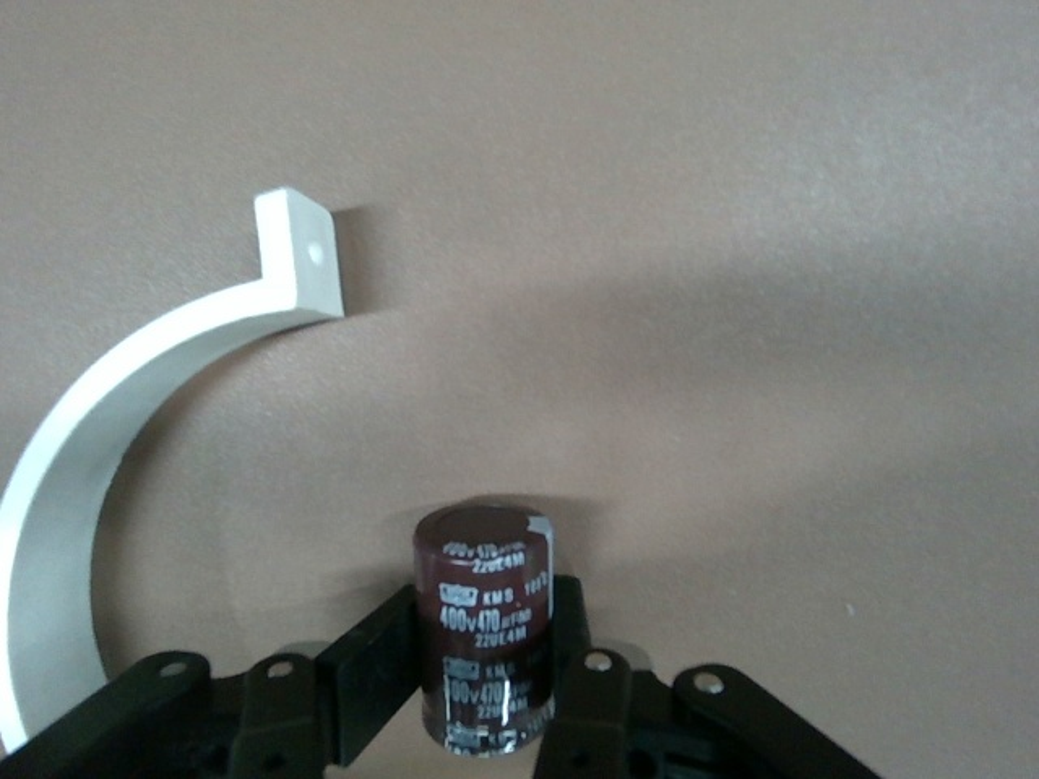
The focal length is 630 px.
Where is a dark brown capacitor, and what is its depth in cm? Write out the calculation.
Location: (481, 555)
Edges: (421, 629), (549, 629)
Span in pixels = 549 − 421 = 128 px
Actual span ≈ 2.6 cm
Depth = focal length × actual span ÷ span in pixels = 630 × 2.6 ÷ 128 = 12.8 cm
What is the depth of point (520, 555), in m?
0.121
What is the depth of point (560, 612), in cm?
14.1
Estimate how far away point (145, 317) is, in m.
0.154
